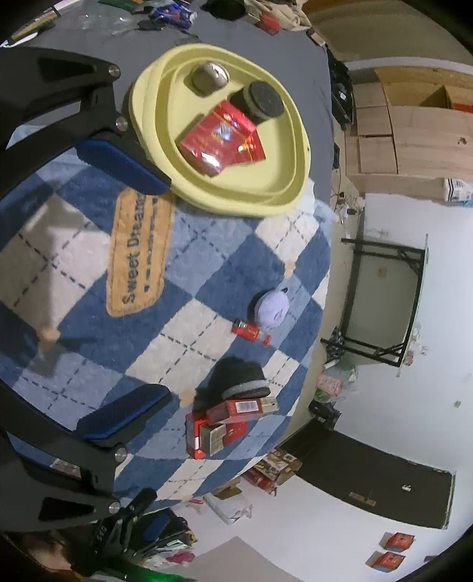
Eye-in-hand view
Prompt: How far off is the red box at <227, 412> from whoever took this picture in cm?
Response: 24.8 cm

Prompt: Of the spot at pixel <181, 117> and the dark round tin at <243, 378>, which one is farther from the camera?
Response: the dark round tin at <243, 378>

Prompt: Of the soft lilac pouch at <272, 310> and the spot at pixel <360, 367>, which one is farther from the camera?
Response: the spot at pixel <360, 367>

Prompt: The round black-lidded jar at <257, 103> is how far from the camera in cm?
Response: 22.3 cm

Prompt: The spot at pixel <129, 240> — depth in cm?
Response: 21.1 cm

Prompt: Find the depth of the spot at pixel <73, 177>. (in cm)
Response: 15.5 cm

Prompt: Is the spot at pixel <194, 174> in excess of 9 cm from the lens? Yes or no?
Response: yes

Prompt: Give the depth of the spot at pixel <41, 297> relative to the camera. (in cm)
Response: 15.7 cm

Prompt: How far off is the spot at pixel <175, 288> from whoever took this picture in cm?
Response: 25.5 cm

